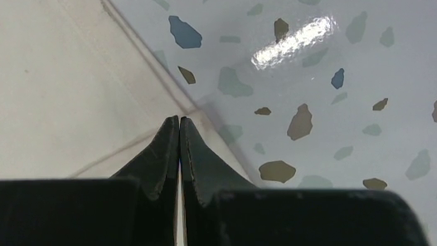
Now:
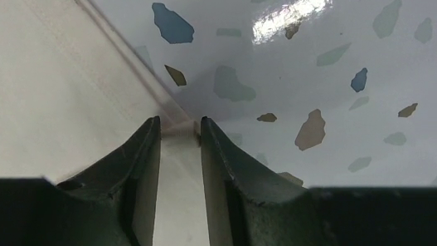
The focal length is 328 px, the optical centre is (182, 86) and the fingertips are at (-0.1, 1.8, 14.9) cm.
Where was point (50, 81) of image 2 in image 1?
[85, 80]
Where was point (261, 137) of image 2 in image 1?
[259, 128]
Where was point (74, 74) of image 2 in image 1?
[104, 73]
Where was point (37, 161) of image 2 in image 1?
[69, 151]
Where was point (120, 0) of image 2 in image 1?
[144, 13]
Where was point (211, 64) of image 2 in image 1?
[216, 65]
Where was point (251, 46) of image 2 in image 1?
[248, 50]
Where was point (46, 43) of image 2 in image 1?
[83, 48]
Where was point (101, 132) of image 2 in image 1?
[124, 124]
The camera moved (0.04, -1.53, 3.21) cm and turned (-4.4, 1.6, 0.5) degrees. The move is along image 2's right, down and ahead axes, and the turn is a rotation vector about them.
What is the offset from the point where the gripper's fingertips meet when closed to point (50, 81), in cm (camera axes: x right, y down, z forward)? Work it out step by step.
Match in image 1: (85, 80)
Lens distortion: small
With the camera's turn undone = (85, 80) rotated by (4.4, -1.6, -0.5) degrees = (74, 55)
Shift in y = 55 − 81 = -26 px
Pixels from centre = 55 − 86 = -31 px
Depth = (focal length × move down − pixels from centre × move ahead) / shift = (328 × (-1.53) − (-31) × 3.21) / (-26) = (-501.84 − (-99.51)) / (-26) = -402.33 / (-26) = 15.5 cm
Right of the camera = (x − centre x) × depth / focal length = (50 − 182) × 15.5 / 328 = -6.2 cm
Down from the camera = (y − centre y) × depth / focal length = (81 − 86) × 15.5 / 328 = -0.2 cm
Offset = (right, down, depth) − fingertips = (-6.2, -0.2, 15.5) − (-0.1, 1.8, 14.9) = (-6.1, -2.0, 0.6) cm
Is that point where the fingertips would close? no
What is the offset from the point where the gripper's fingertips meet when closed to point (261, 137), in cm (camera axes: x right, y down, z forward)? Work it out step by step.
Match in image 1: (259, 128)
Lens distortion: small
With the camera's turn undone = (259, 128) rotated by (4.4, -1.6, -0.5) degrees = (249, 102)
Shift in y = 102 − 137 = -35 px
Pixels from centre = 102 − 86 = 16 px
Depth = (focal length × move down − pixels from centre × move ahead) / shift = (328 × (-1.53) − 16 × 3.21) / (-35) = (-501.84 − 51.36) / (-35) = -553.2 / (-35) = 15.8 cm
Right of the camera = (x − centre x) × depth / focal length = (261 − 182) × 15.8 / 328 = 3.8 cm
Down from the camera = (y − centre y) × depth / focal length = (137 − 86) × 15.8 / 328 = 2.5 cm
Offset = (right, down, depth) − fingertips = (3.8, 2.5, 15.8) − (-0.1, 1.8, 14.9) = (3.9, 0.7, 0.9) cm
Is that point where the fingertips would close? maybe
